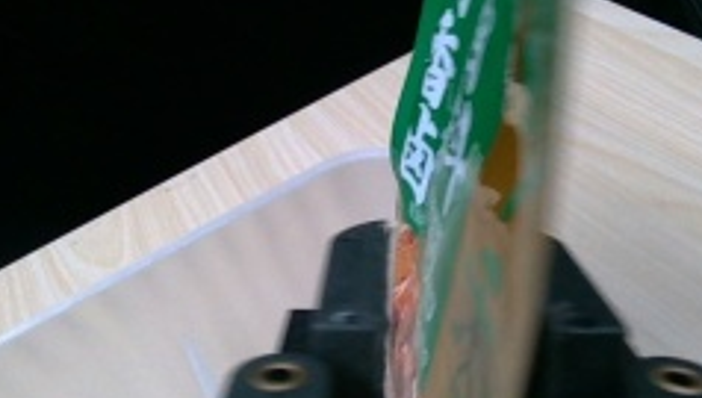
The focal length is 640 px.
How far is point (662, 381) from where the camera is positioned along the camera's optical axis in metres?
0.068

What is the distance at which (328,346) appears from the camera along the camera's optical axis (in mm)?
77

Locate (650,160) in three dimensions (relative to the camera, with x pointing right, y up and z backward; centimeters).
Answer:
(15.0, 1.9, -31.6)

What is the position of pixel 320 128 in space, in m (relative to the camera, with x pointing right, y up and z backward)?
(-0.019, 0.043, -0.401)

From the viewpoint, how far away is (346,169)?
23.0 centimetres

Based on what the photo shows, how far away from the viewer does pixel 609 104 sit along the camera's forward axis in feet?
1.163

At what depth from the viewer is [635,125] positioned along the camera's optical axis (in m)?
0.338

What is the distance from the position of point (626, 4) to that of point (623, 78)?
1050 millimetres

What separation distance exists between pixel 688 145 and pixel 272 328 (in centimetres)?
22.6

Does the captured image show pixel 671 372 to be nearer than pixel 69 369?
Yes

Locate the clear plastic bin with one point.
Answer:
(122, 361)

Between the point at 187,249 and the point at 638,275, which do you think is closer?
the point at 187,249

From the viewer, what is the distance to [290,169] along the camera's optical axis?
0.379m

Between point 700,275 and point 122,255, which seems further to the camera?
point 122,255

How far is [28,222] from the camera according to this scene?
730mm

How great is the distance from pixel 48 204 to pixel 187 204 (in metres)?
0.430

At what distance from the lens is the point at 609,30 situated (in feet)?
1.328

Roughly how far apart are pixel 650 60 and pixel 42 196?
63.2cm
